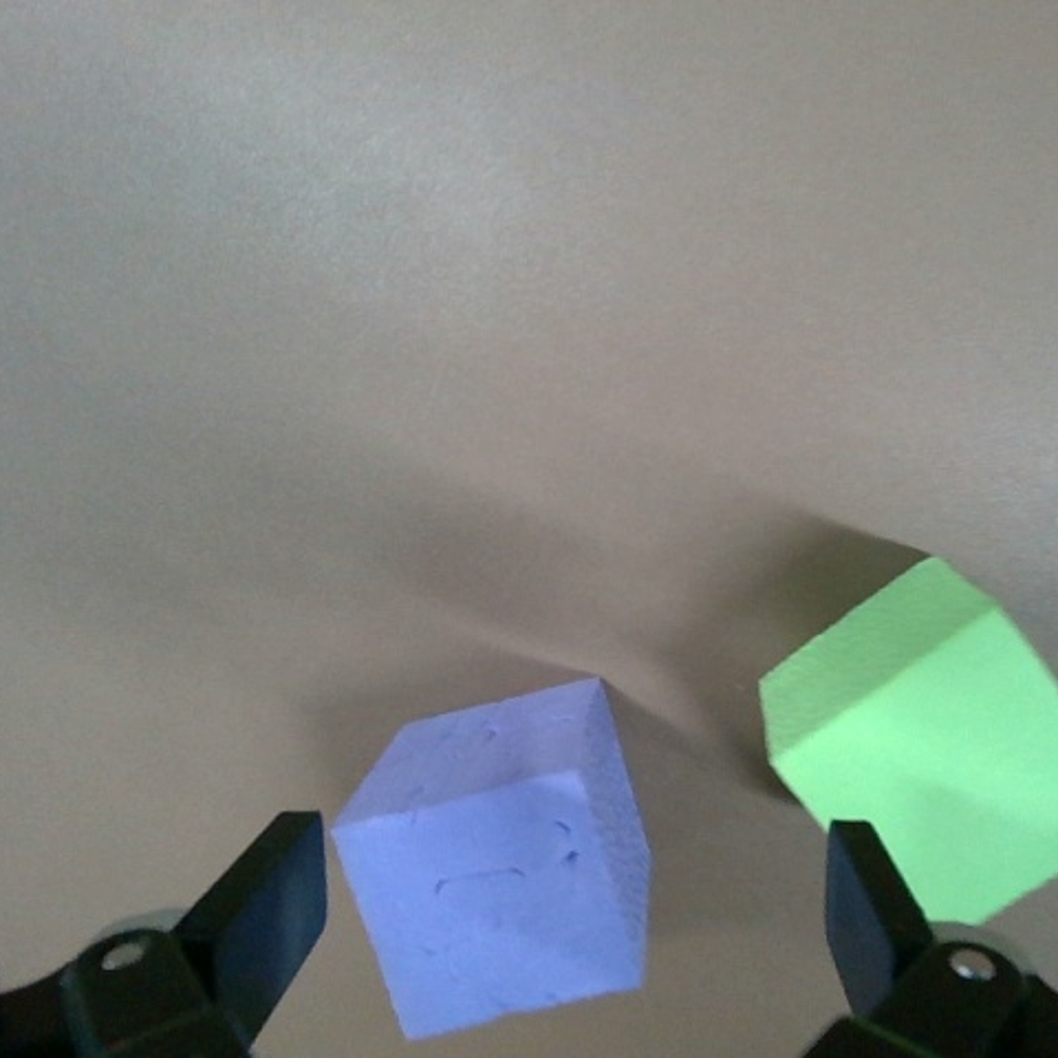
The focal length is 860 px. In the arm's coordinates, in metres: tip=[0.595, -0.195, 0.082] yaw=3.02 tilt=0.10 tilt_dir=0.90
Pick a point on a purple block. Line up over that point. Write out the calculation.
Purple block: at (488, 838)
Going straight down, the gripper lands at: (592, 785)
Offset right in the image ~ -0.024 m
Offset up in the image ~ -0.012 m
Image right, in the arm's axes = (cos(yaw), sin(yaw)) = (cos(3.02), sin(3.02)) = (-0.993, 0.121)
Image up, in the arm's axes = (-sin(yaw), cos(yaw)) = (-0.121, -0.993)
Move = offset right * image right + offset up * image up = -0.024 * (-0.993, 0.121) + (-0.012) * (-0.121, -0.993) = (0.025, 0.009) m
Target = tip + move = (0.595, -0.195) + (0.025, 0.009) = (0.620, -0.186) m
Distance to move = sqrt(0.025**2 + 0.009**2) = 0.027 m
Lined up already (within 0.02 m)? 0.027 >= 0.02, so no
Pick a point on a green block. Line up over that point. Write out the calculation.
Green block: at (920, 721)
Going straight down, the gripper lands at: (592, 785)
Offset right in the image ~ 0.072 m
Offset up in the image ~ 0.017 m
Image right, in the arm's axes = (cos(yaw), sin(yaw)) = (cos(3.02), sin(3.02)) = (-0.993, 0.121)
Image up, in the arm's axes = (-sin(yaw), cos(yaw)) = (-0.121, -0.993)
Move = offset right * image right + offset up * image up = 0.072 * (-0.993, 0.121) + 0.017 * (-0.121, -0.993) = (-0.074, -0.008) m
Target = tip + move = (0.595, -0.195) + (-0.074, -0.008) = (0.521, -0.203) m
Distance to move = sqrt((-0.074)**2 + (-0.008)**2) = 0.074 m
Lined up already (within 0.02 m)? 0.074 >= 0.02, so no
